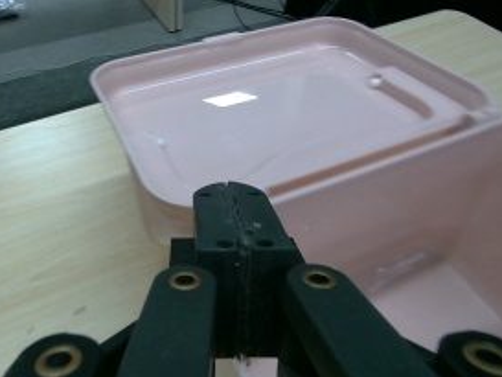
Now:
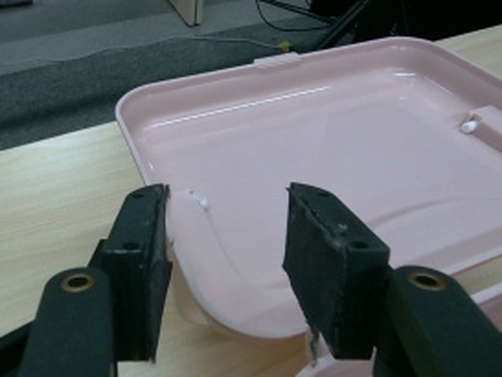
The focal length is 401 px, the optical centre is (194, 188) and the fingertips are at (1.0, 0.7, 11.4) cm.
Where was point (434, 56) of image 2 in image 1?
[351, 31]
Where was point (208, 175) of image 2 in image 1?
[167, 125]
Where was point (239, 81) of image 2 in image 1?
[192, 56]
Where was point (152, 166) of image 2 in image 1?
[124, 121]
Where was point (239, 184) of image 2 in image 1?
[191, 130]
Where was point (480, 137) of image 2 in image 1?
[383, 89]
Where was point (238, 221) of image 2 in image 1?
[188, 154]
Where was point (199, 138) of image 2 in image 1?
[160, 100]
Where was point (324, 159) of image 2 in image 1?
[259, 111]
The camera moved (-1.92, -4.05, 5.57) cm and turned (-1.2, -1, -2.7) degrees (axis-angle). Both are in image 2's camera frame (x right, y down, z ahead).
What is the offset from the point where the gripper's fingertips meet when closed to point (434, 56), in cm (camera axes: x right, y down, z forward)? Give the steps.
Match in image 1: (351, 31)
Lens distortion: small
Corrected for the turn = (351, 31) rotated by (1.2, 1, 2.7) degrees = (368, 28)
Parallax in x = 368 - 434 = -66 px
Pixels from centre = 368 - 194 = 174 px
Depth = (focal length * move right - pixels from centre * move ahead) / parallax = (401 * (-1.92) - 174 * 5.57) / (-66) = (-769.92 - 969.18) / (-66) = -1739.1 / (-66) = 26.3 cm
Right of the camera ≈ 15.9 cm
Down from the camera ≈ -8.8 cm
From the fingertips = (right, down, depth) - fingertips = (15.9, -8.8, 26.3) - (1.0, 0.7, 11.4) = (14.9, -9.5, 14.9) cm
Would the fingertips close on that exact spot? no
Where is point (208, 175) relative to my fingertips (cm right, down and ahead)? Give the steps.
Match in image 1: (167, 125)
Lens distortion: small
Corrected for the turn = (167, 125) rotated by (1.2, 1, 2.7) degrees = (177, 115)
Parallax in y = 115 - 175 = -60 px
Pixels from centre = 115 - 188 = -73 px
Depth = (focal length * move down - pixels from centre * move ahead) / parallax = (401 * (-4.05) - (-73) * 5.57) / (-60) = (-1624.05 - (-406.61)) / (-60) = -1217.44 / (-60) = 20.3 cm
Right of the camera = (x - centre x) * depth / focal length = (208 - 194) * 20.3 / 401 = 0.7 cm
Down from the camera = (y - centre y) * depth / focal length = (175 - 188) * 20.3 / 401 = -0.7 cm
From the fingertips = (right, down, depth) - fingertips = (0.7, -0.7, 20.3) - (1.0, 0.7, 11.4) = (-0.3, -1.4, 8.9) cm
Would the fingertips close on that exact spot? no
